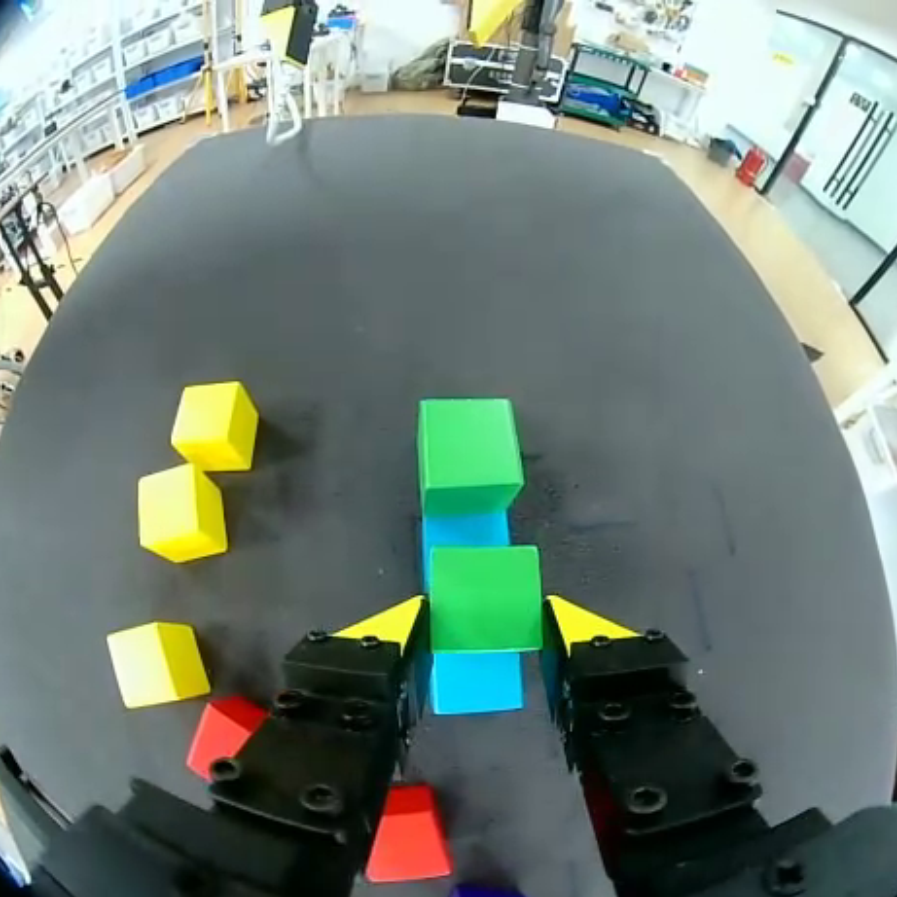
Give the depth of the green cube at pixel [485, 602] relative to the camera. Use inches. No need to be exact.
Approximately 4 inches.
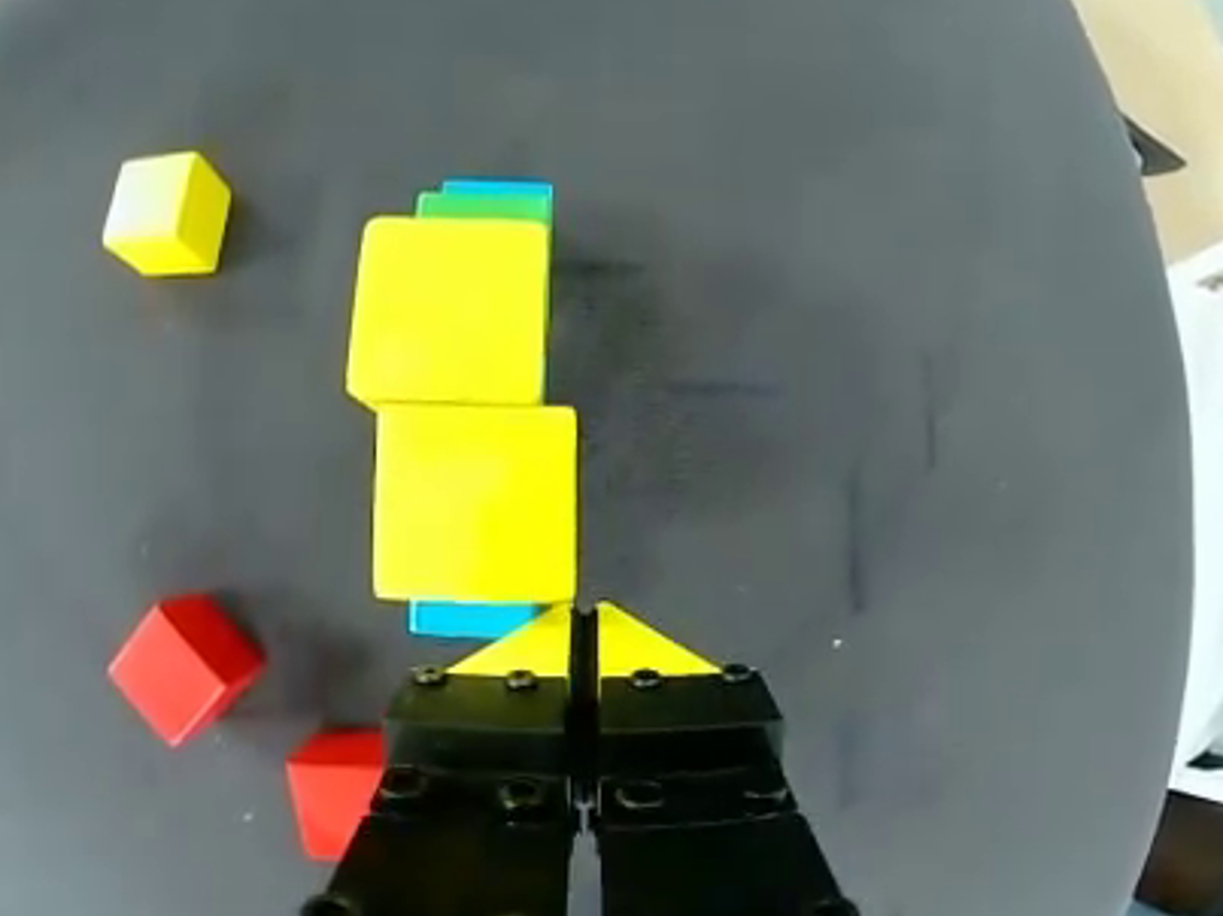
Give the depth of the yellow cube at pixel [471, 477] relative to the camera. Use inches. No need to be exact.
Approximately 4 inches.
